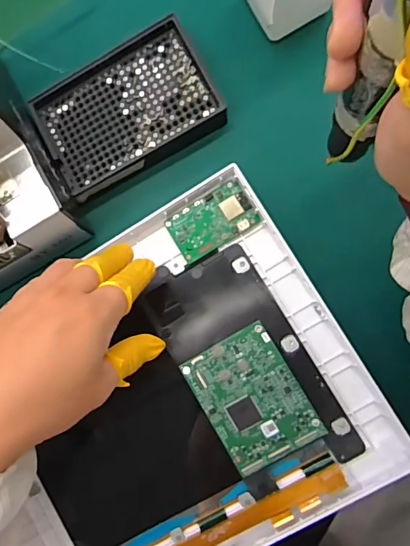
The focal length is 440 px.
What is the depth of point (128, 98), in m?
0.347
